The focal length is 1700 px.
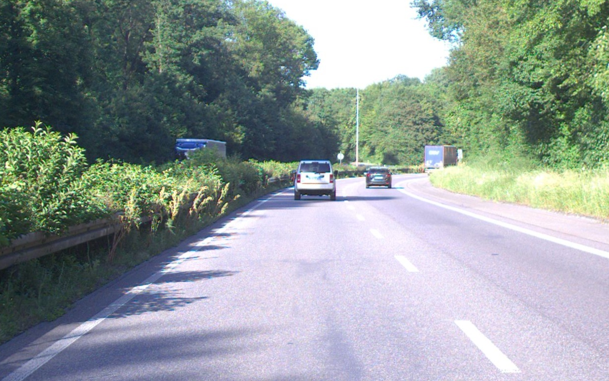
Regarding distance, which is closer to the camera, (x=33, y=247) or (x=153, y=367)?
(x=153, y=367)

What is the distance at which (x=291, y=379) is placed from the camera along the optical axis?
12178 millimetres

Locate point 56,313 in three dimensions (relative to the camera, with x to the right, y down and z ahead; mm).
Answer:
(-2418, 1192, 16669)

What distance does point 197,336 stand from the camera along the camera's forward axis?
15081 mm

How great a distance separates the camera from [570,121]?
7974cm

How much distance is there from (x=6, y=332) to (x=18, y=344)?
1.29 ft

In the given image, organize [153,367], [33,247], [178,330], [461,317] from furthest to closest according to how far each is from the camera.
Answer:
1. [33,247]
2. [461,317]
3. [178,330]
4. [153,367]

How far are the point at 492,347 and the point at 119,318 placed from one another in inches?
169

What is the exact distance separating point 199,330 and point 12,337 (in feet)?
6.18

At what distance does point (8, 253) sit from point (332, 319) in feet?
10.8

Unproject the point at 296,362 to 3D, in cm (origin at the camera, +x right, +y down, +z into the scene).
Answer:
(-6, 133, 1321)

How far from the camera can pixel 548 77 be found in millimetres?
75285

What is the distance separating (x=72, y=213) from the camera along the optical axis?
64.3 feet

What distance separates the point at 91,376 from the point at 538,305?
304 inches

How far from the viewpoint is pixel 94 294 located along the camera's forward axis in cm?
1964

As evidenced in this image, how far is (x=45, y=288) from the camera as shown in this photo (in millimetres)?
18603

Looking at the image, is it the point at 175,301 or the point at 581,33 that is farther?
the point at 581,33

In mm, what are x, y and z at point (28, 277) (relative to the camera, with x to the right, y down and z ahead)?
(-2859, 890, 17740)

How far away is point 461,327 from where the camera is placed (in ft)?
52.8

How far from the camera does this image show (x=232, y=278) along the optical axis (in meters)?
22.6

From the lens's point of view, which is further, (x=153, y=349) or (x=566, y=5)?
(x=566, y=5)

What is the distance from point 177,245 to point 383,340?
16.1m

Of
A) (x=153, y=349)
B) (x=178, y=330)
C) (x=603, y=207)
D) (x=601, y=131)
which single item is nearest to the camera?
(x=153, y=349)
